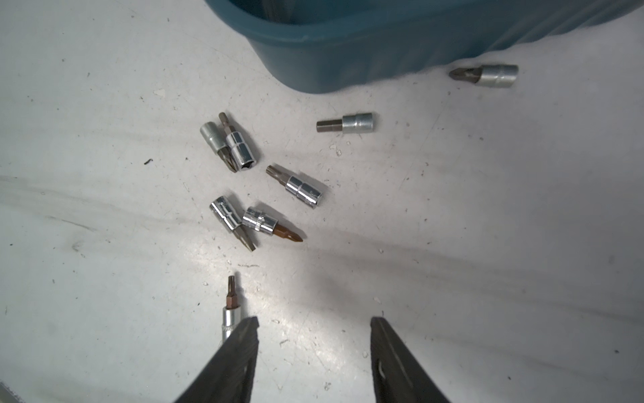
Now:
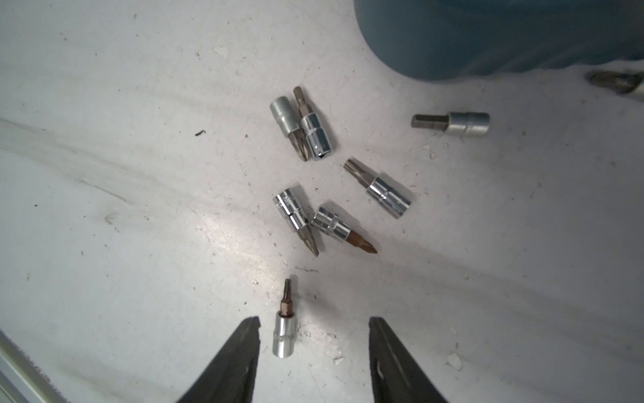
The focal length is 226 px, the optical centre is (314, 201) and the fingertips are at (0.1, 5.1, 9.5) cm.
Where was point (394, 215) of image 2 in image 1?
[312, 207]
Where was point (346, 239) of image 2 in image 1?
[273, 232]
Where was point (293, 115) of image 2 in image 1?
[219, 135]
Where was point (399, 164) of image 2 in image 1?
[313, 164]
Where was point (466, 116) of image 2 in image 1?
[354, 117]
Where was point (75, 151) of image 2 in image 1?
[44, 192]
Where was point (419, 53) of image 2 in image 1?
[308, 75]
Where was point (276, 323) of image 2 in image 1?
[223, 316]
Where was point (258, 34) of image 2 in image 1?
[188, 76]
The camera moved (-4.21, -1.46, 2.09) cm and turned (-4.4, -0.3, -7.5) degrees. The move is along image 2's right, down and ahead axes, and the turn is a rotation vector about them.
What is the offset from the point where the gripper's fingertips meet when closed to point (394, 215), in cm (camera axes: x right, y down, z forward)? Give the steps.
Match in image 1: (312, 207)
Lens distortion: small
Corrected for the turn = (312, 207) rotated by (4.4, 0.3, 7.5) degrees = (314, 189)
Parallax in x = 314 - 394 = -80 px
Pixels from centre = 314 - 314 = 0 px
Depth = (focal length × move right - pixels from centre × move ahead) / parallax = (226 × (-4.21) - 0 × 2.09) / (-80) = (-951.46 - 0) / (-80) = -951.46 / (-80) = 11.9 cm
Right of the camera = (x - centre x) × depth / focal length = (394 - 314) × 11.9 / 226 = 4.2 cm
Down from the camera = (y - centre y) × depth / focal length = (215 - 201) × 11.9 / 226 = 0.7 cm
From the fingertips = (right, down, depth) - fingertips = (4.2, 0.7, 11.9) - (0.1, 5.1, 9.5) = (4.1, -4.4, 2.4) cm
Between the fingers? no
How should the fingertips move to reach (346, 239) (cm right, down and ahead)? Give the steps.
Match in image 1: (273, 232)
Lens distortion: small
Corrected for the turn = (273, 232) rotated by (4.4, 0.3, 7.5) degrees = (272, 209)
Parallax in x = 272 - 346 = -74 px
Pixels from centre = 272 - 314 = -42 px
Depth = (focal length × move right - pixels from centre × move ahead) / parallax = (226 × (-4.21) - (-42) × 2.09) / (-74) = (-951.46 - (-87.78)) / (-74) = -863.68 / (-74) = 11.7 cm
Right of the camera = (x - centre x) × depth / focal length = (346 - 314) × 11.7 / 226 = 1.7 cm
Down from the camera = (y - centre y) × depth / focal length = (239 - 201) × 11.7 / 226 = 2.0 cm
From the fingertips = (right, down, depth) - fingertips = (1.7, 2.0, 11.7) - (0.1, 5.1, 9.5) = (1.6, -3.1, 2.2) cm
Between the fingers? no
